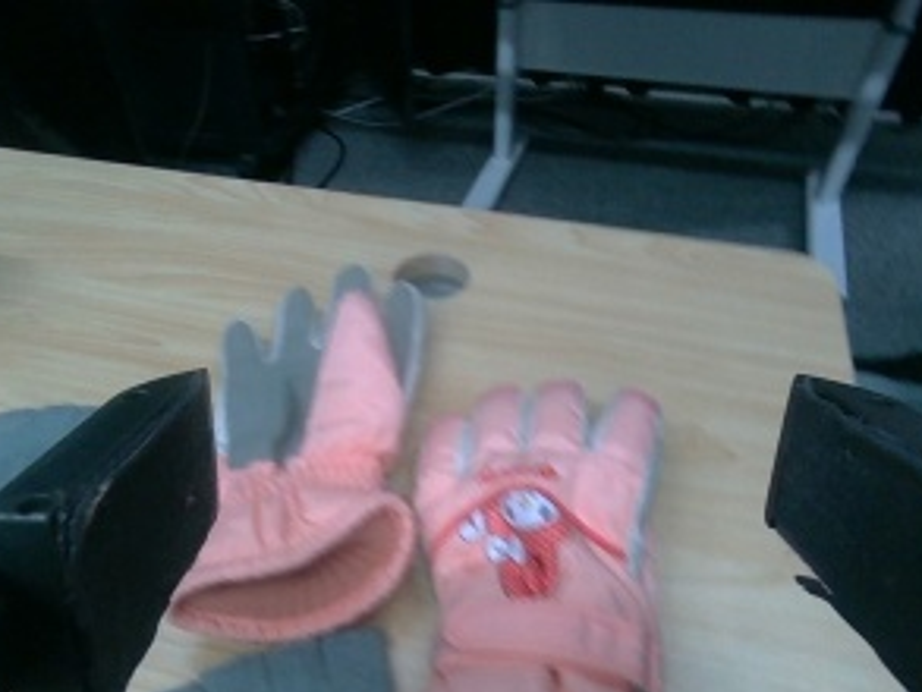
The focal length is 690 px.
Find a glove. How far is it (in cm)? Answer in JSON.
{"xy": [533, 485], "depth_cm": 26.7}
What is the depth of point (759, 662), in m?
0.266
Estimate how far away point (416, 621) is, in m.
0.283
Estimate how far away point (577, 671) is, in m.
0.216
